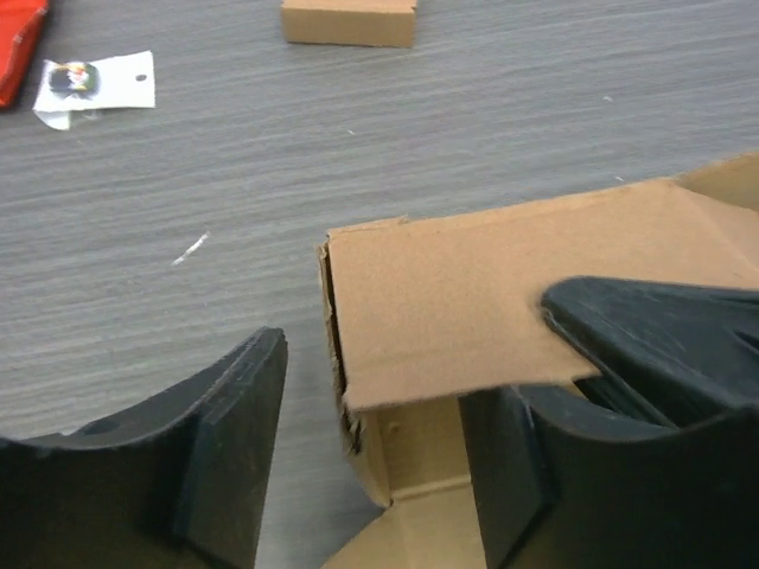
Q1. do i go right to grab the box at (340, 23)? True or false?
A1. false

